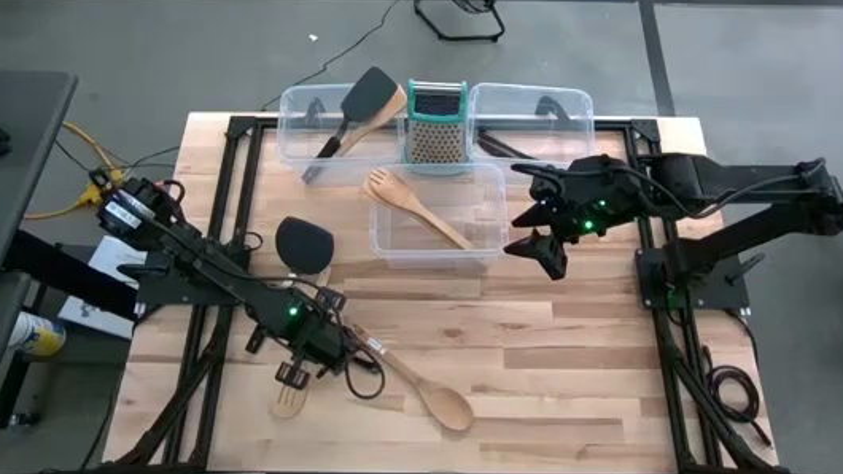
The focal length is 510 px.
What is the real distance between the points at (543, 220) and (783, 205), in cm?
34.6
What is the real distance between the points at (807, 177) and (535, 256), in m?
0.354
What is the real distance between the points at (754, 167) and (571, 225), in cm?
23.4
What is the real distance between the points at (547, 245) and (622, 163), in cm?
14.4
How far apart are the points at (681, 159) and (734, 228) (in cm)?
28.7
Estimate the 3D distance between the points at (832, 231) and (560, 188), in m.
0.386
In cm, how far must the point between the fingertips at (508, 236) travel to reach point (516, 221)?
2.8
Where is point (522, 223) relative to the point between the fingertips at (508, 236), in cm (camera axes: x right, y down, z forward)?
2.4, -1.9, 1.0
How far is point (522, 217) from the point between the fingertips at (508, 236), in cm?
3.7
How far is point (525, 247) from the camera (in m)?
0.731
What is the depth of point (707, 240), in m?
0.866
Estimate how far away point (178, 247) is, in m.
0.654
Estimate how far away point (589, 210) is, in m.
0.673
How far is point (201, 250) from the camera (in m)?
0.674
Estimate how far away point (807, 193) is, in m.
0.629
